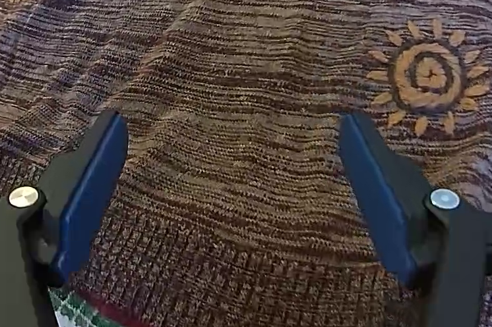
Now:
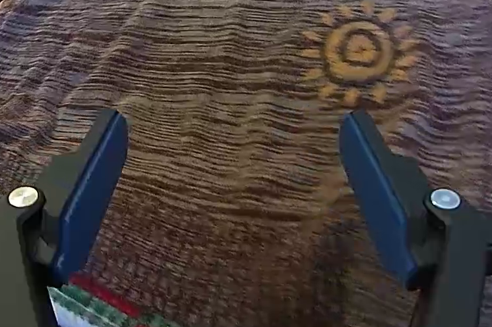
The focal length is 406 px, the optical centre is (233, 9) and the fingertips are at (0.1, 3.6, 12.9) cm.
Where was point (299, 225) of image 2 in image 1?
[368, 266]
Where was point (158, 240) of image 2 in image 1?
[211, 278]
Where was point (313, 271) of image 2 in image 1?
[383, 315]
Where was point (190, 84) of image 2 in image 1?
[245, 102]
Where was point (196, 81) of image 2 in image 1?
[251, 98]
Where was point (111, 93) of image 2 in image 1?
[153, 106]
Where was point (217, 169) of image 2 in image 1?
[276, 200]
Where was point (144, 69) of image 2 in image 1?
[192, 81]
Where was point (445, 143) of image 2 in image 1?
out of view
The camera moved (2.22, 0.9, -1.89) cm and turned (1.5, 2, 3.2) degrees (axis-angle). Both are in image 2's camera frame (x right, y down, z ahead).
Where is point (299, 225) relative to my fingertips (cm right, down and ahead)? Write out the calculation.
Match in image 1: (368, 266)
Lens distortion: too large to triangulate
Estimated depth ~ 12.6 cm
Right of the camera ~ 2.3 cm
Down from the camera ~ 7.5 cm
From the fingertips = (right, down, depth) - fingertips = (2.3, 7.5, 12.6) - (0.1, 3.6, 12.9) = (2.2, 3.9, -0.3) cm
Between the fingers? no
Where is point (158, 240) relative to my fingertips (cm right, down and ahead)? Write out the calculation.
Match in image 1: (211, 278)
Lens distortion: too large to triangulate
Estimated depth ~ 13.5 cm
Right of the camera ~ -2.8 cm
Down from the camera ~ 8.8 cm
From the fingertips = (right, down, depth) - fingertips = (-2.8, 8.8, 13.5) - (0.1, 3.6, 12.9) = (-2.9, 5.2, 0.6) cm
Between the fingers? no
